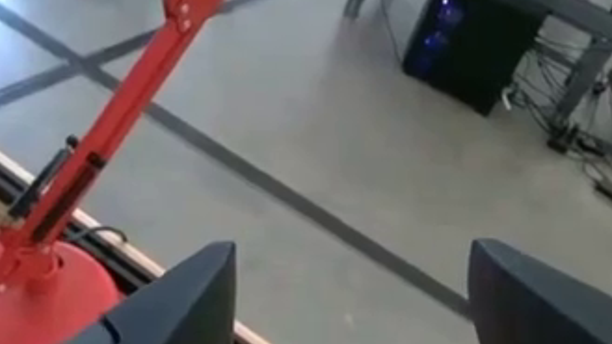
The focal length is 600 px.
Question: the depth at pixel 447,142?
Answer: 2.43 m

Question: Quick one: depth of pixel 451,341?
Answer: 1.68 m

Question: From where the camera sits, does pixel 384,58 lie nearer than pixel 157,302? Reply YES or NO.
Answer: NO

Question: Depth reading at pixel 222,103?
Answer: 2.20 m

